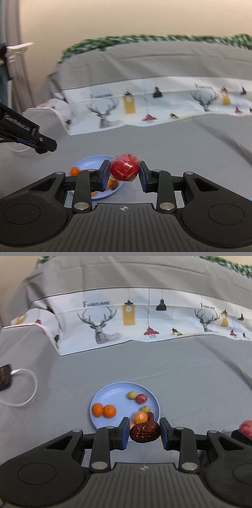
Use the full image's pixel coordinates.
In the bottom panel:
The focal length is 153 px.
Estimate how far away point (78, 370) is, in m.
0.517
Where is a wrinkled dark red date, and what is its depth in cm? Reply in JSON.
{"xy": [145, 431], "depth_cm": 13.2}
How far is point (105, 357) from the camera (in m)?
0.585
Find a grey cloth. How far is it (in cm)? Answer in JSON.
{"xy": [191, 380], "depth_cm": 55.9}
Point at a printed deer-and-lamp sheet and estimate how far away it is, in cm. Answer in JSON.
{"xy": [150, 316], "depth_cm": 72.4}
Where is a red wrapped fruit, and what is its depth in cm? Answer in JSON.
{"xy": [141, 398], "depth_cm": 45.3}
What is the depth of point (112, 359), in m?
0.583
